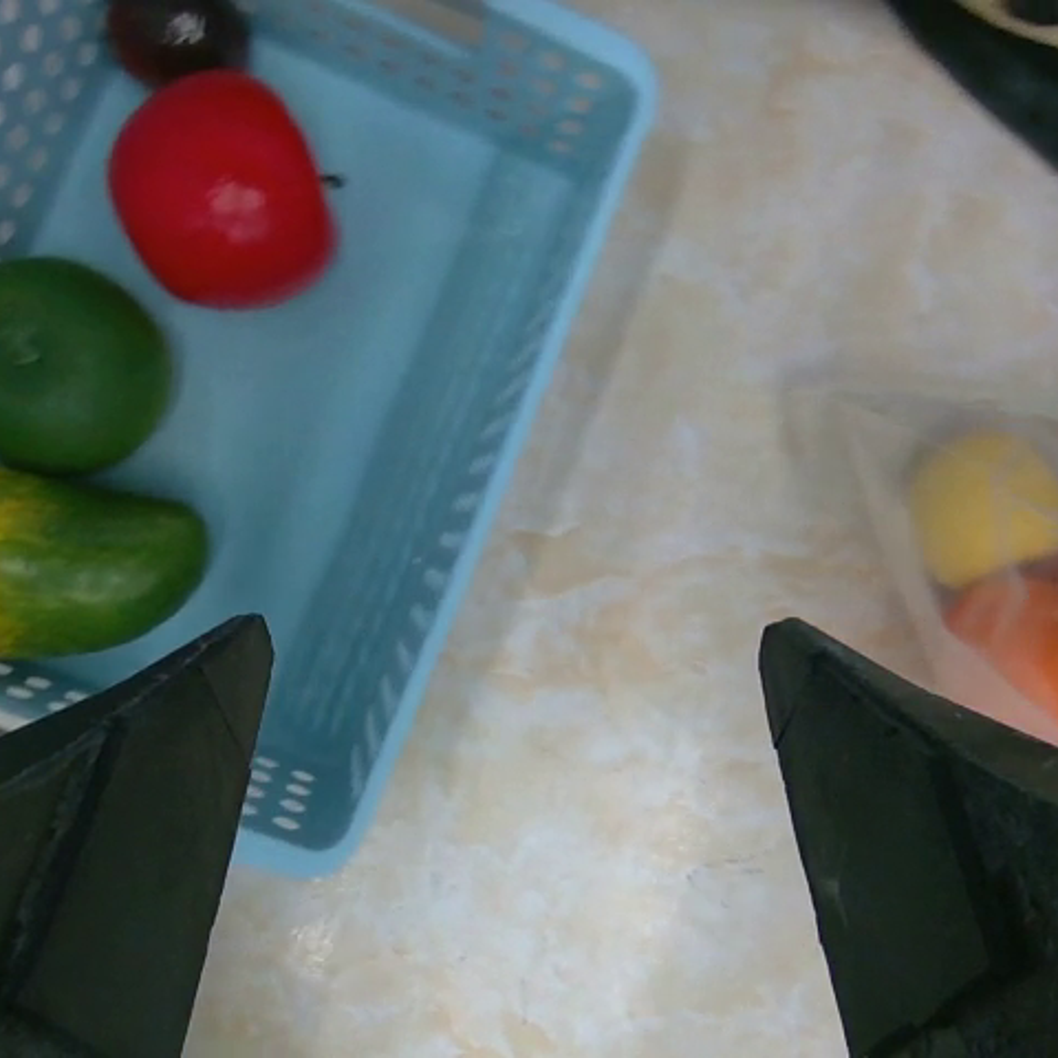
<question>If a grasp were aimed at the exact centre of this view, on which side of the basket at column 340, row 435 would the gripper close, right or left?</question>
<answer>right</answer>
<question>Would the dark red toy apple at column 214, row 175 be cut away before the middle if you cropped the photo bit by bit from its left side?</question>
<answer>yes</answer>
<question>Would the horizontal pixel coordinate of the centre be larger than that of the basket at column 340, row 435?</question>
<answer>yes</answer>
